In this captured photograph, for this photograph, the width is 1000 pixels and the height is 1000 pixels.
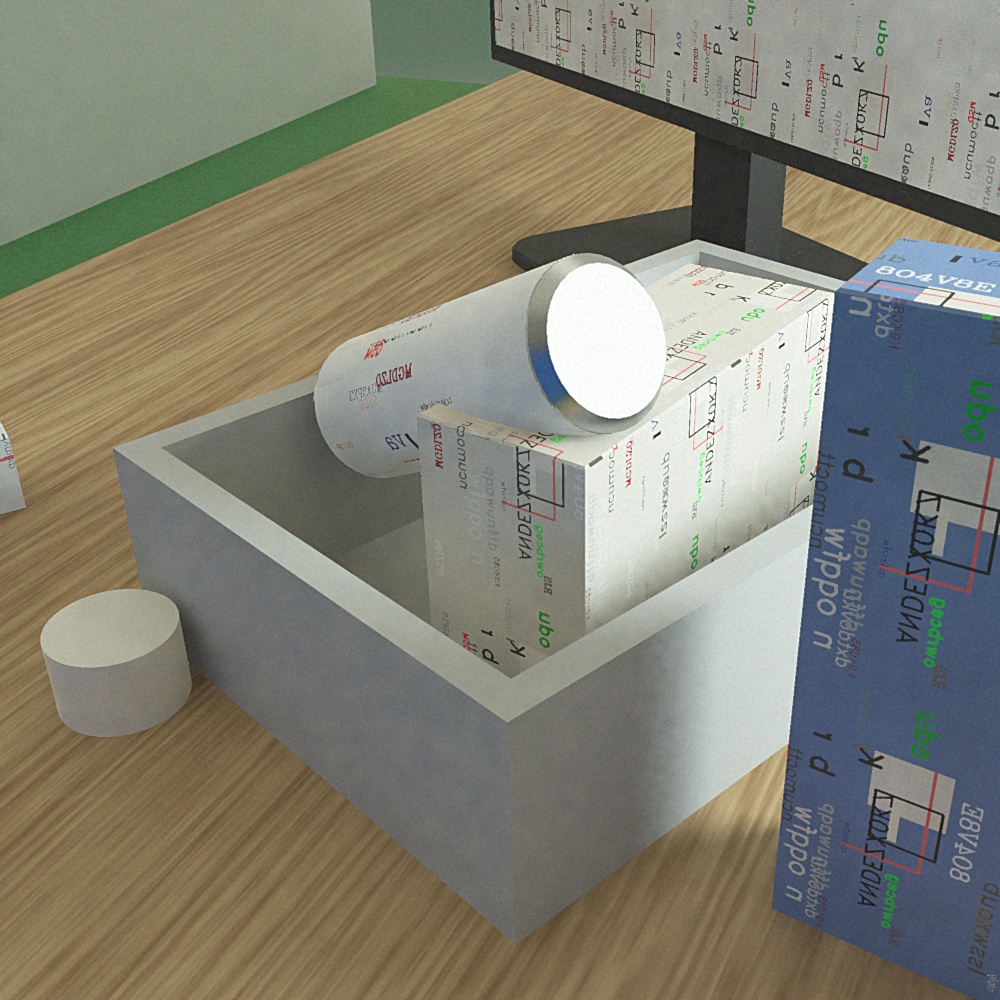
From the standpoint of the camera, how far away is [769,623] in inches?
14.57

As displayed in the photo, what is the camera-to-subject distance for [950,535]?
0.27 metres

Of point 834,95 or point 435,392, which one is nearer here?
point 435,392

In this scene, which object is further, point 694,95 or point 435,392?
point 694,95

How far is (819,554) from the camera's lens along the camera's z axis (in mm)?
289

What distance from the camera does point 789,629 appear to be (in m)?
0.38

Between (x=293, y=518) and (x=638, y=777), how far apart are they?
189 millimetres

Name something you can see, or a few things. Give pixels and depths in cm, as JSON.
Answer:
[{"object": "monitor", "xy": [782, 101], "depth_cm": 65.6}, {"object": "box", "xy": [636, 491], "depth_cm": 38.6}]

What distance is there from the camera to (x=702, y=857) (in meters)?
0.36

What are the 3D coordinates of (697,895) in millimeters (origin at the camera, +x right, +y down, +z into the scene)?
(54, 109, 352)

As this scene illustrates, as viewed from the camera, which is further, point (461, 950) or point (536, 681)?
point (461, 950)

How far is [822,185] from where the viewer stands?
0.93 m

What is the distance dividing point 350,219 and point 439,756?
2.063 ft

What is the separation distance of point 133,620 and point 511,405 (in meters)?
0.15

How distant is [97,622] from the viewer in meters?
0.43

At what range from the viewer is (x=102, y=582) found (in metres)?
0.50

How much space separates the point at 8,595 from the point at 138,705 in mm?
110

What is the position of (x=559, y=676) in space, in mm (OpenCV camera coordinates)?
(15, 44, 317)
